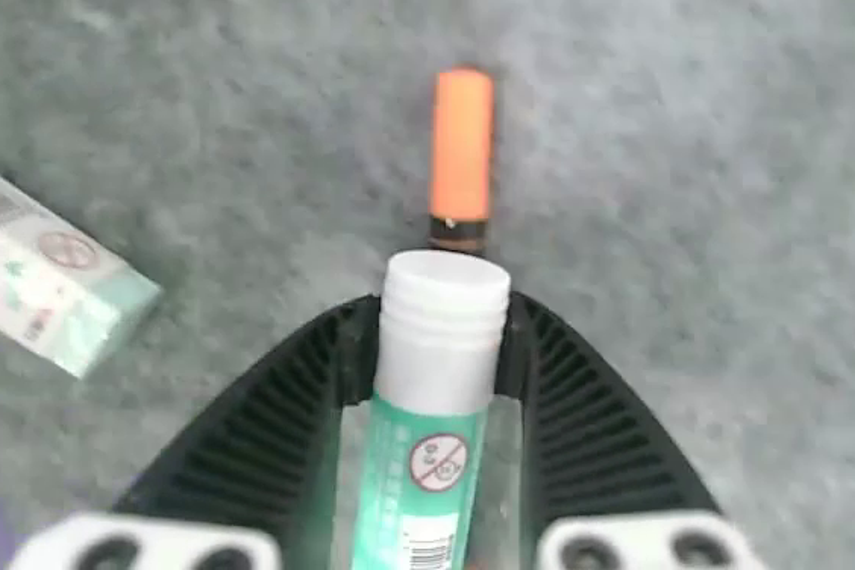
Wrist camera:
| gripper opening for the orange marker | 11 millimetres |
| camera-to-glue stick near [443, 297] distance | 111 millimetres |
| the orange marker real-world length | 34 millimetres |
